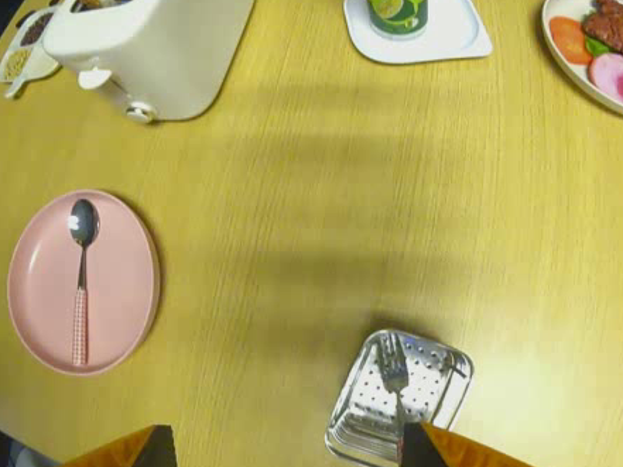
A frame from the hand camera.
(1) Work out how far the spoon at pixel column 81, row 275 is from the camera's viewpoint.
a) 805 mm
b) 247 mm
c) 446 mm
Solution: c)
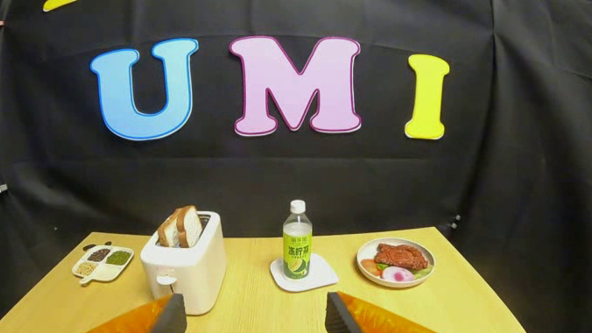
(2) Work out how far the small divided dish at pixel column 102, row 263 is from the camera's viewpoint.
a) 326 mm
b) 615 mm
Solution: b)
